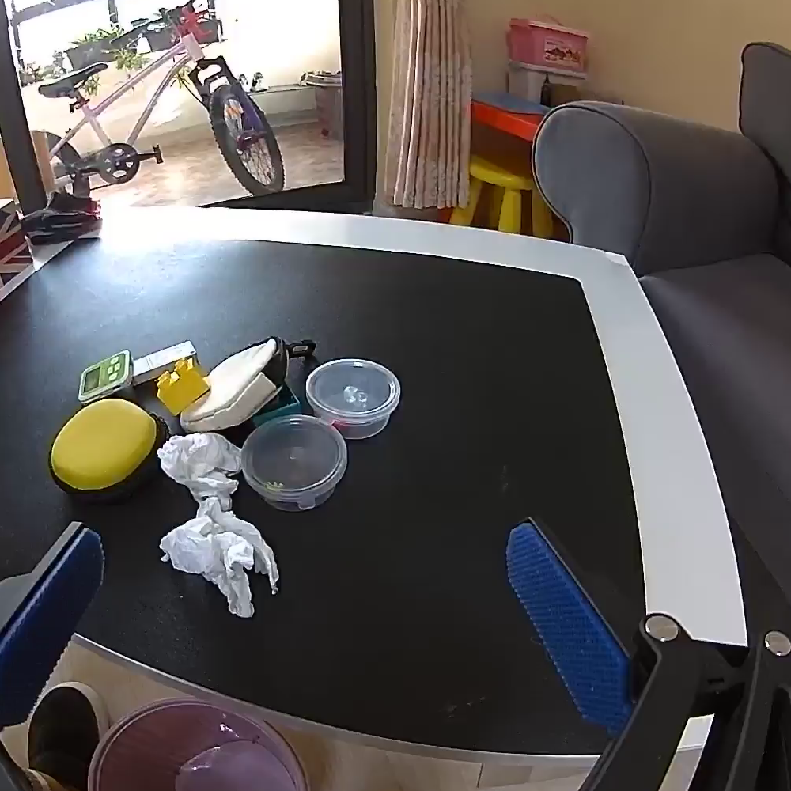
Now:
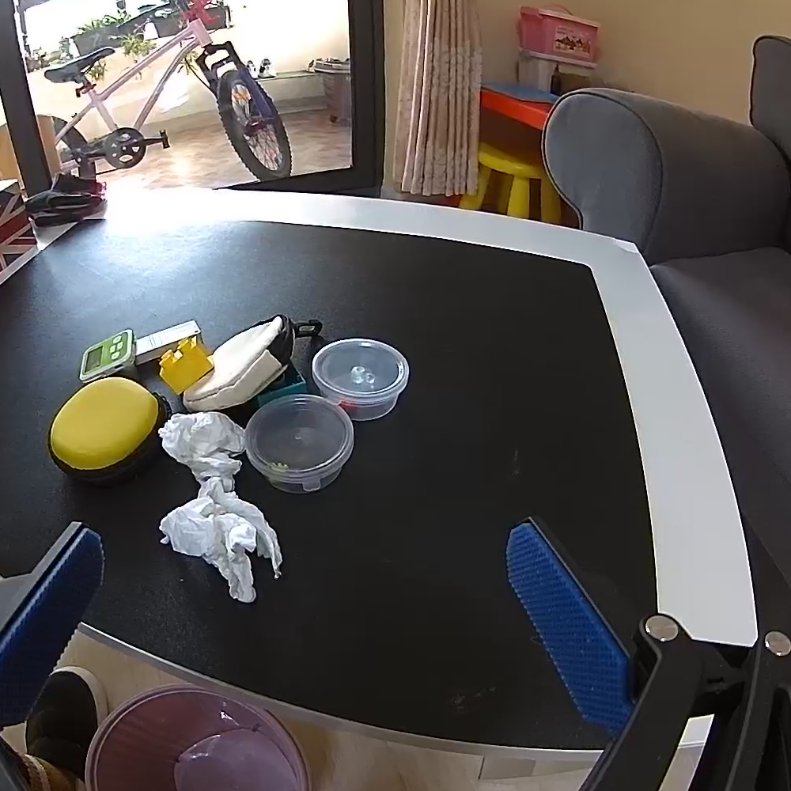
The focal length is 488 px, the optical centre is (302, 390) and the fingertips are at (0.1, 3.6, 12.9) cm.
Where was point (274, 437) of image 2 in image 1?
[269, 457]
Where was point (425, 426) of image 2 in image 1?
[417, 444]
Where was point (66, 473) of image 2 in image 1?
[67, 492]
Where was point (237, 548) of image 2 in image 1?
[235, 565]
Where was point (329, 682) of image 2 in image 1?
[323, 692]
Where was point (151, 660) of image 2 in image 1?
[151, 673]
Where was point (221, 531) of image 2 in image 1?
[219, 550]
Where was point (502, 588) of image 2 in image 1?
[501, 592]
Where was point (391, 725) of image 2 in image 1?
[388, 734]
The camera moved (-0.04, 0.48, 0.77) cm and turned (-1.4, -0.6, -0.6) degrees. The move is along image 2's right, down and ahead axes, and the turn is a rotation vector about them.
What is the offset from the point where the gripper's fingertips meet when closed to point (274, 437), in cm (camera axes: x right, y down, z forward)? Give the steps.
Match in image 1: (269, 457)
Lens distortion: small
With the camera's turn undone = (269, 457) rotated by (1.4, 0.6, 0.6) degrees = (274, 445)
Disparity in y = 445 - 437 = 8 px, too small to triangulate
Depth ≈ 27.0 cm
Right of the camera = (x - centre x) × depth / focal length = (274 - 302) × 27.0 / 488 = -1.5 cm
Down from the camera = (y - centre y) × depth / focal length = (437 - 390) × 27.0 / 488 = 2.6 cm
From the fingertips = (right, down, depth) - fingertips = (-1.5, 2.6, 27.0) - (0.1, 3.6, 12.9) = (-1.6, -1.0, 14.1) cm
Would the fingertips close on that exact spot? no
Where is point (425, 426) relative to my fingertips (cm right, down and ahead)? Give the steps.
Match in image 1: (417, 444)
Lens distortion: small
With the camera's turn undone = (417, 444) rotated by (1.4, 0.6, 0.6) degrees = (422, 433)
Disparity in y = 433 - 426 = 7 px, too small to triangulate
Depth ≈ 29.7 cm
Right of the camera ≈ 7.7 cm
Down from the camera ≈ 2.3 cm
From the fingertips = (right, down, depth) - fingertips = (7.7, 2.3, 29.7) - (0.1, 3.6, 12.9) = (7.6, -1.3, 16.8) cm
Would the fingertips close on that exact spot? no
